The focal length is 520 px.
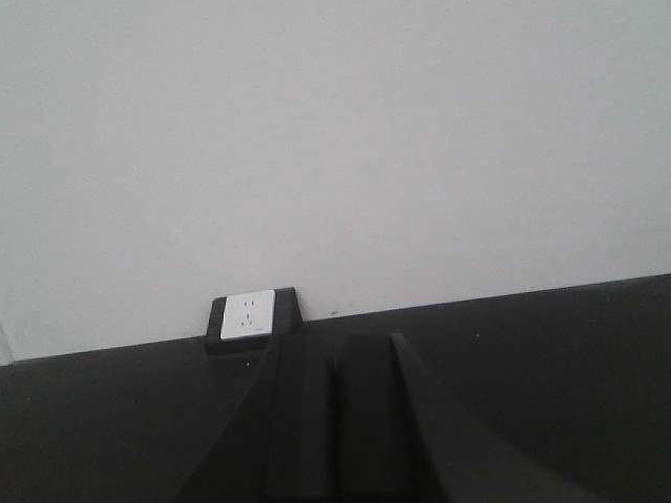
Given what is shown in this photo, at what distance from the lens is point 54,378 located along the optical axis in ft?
2.870

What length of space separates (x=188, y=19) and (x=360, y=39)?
0.841 ft

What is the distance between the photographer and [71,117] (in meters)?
0.823

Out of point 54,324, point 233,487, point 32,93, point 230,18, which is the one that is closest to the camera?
point 233,487

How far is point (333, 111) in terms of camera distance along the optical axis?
2.559 ft

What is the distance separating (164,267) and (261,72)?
364 millimetres

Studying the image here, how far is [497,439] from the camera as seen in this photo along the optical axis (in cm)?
7.8

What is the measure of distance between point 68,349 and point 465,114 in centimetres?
80.0

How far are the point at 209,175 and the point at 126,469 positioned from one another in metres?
0.434

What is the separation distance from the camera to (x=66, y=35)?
784 mm

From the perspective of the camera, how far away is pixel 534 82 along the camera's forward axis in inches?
29.07

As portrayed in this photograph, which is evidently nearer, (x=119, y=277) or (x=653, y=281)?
(x=653, y=281)

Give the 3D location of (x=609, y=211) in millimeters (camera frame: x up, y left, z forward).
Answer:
(60, -409, 783)

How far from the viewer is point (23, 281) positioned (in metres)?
0.920

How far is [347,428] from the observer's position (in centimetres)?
8.9

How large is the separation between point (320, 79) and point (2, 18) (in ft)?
1.631

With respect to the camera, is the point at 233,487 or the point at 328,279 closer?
the point at 233,487

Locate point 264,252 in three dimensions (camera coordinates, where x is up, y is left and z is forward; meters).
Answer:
(-0.002, 0.118, 0.861)

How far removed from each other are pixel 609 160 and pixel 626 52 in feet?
0.493

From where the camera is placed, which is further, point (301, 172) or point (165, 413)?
point (301, 172)

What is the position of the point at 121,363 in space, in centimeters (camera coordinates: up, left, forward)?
(-18.6, 35.6, 88.0)

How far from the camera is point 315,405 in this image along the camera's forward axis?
0.305 ft

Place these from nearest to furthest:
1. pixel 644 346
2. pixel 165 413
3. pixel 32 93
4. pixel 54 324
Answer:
pixel 644 346 → pixel 165 413 → pixel 32 93 → pixel 54 324
